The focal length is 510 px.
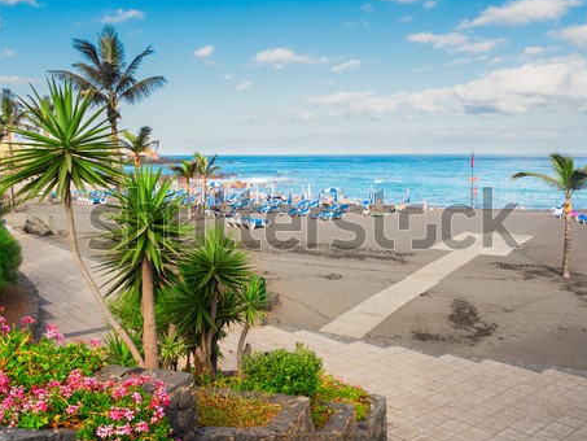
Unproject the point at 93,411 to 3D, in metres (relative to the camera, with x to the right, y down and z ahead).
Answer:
(-1.40, 1.35, 3.57)

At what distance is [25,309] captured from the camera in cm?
1173

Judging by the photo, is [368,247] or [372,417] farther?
[368,247]

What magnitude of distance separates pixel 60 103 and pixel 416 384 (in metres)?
7.47

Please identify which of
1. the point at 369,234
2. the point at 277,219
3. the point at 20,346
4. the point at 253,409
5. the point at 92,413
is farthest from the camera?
the point at 277,219

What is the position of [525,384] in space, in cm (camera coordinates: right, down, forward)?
(433, 306, 933)

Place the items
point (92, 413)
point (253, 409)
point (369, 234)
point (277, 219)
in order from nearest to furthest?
point (92, 413)
point (253, 409)
point (369, 234)
point (277, 219)

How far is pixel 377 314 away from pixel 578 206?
1739 inches

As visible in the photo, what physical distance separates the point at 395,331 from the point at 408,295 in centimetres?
376

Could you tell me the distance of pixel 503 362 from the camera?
1078 centimetres

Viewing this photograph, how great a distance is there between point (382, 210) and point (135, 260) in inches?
1526

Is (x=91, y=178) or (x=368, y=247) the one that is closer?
(x=91, y=178)

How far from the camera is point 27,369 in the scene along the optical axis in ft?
14.2

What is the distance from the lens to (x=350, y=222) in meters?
36.0

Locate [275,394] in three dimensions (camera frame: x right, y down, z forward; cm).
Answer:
(-21, 204, 591)

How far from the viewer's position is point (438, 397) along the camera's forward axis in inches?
342

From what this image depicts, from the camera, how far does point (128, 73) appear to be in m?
19.6

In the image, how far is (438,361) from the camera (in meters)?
10.6

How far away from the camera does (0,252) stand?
12012mm

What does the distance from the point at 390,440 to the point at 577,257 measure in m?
20.1

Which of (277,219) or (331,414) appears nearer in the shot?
(331,414)

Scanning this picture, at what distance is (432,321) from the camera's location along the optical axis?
14502 millimetres

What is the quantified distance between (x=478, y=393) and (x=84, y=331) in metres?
8.39
